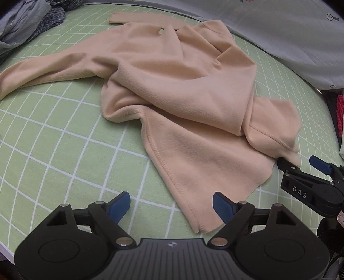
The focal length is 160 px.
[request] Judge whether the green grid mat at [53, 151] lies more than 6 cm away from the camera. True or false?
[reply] true
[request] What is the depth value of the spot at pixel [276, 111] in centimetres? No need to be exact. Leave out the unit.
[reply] 21
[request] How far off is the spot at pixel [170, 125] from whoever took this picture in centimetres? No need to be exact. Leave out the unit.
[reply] 18
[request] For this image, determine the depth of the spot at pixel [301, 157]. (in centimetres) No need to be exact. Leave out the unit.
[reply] 24
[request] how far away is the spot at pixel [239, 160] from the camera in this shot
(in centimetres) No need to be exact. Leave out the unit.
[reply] 19
